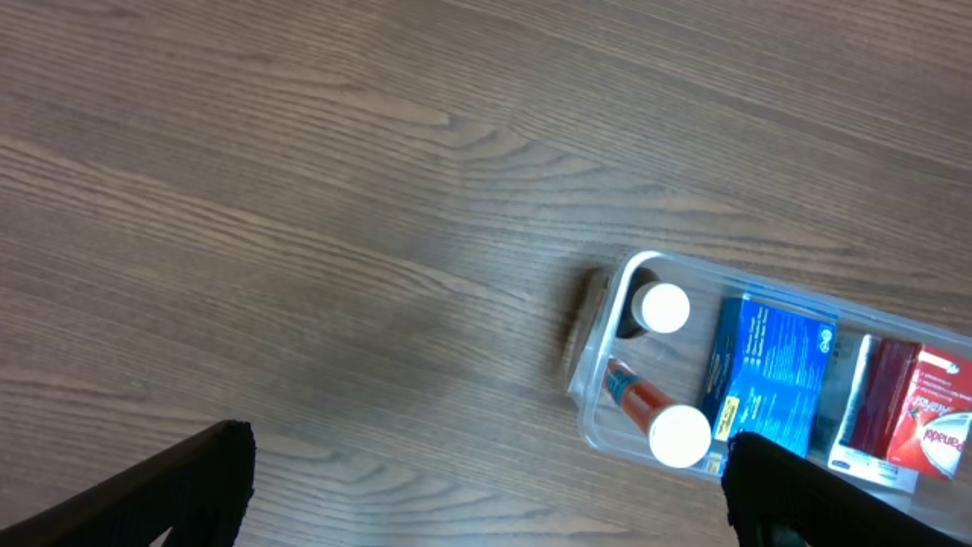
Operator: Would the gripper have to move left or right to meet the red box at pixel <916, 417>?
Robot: Right
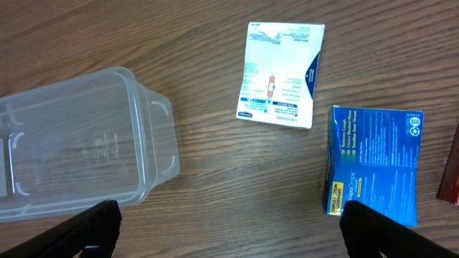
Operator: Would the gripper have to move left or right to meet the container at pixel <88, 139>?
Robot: Left
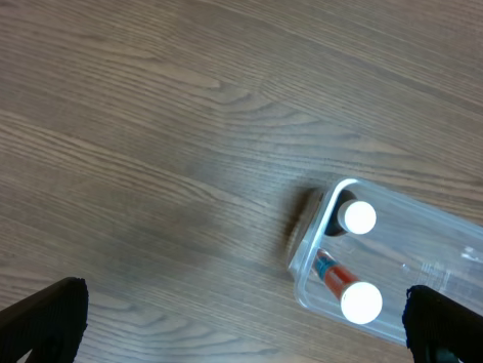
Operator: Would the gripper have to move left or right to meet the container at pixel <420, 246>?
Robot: Right
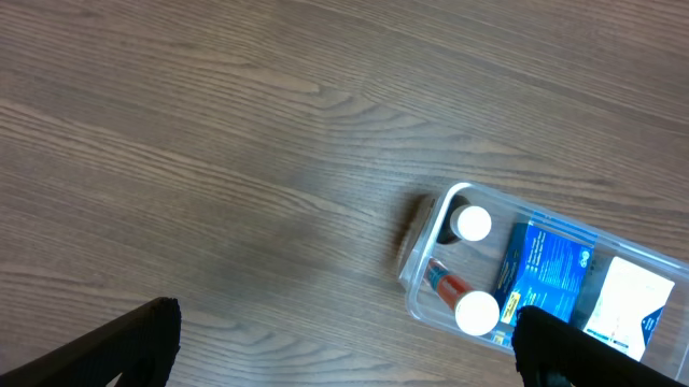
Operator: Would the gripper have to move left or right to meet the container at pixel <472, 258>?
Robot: Right
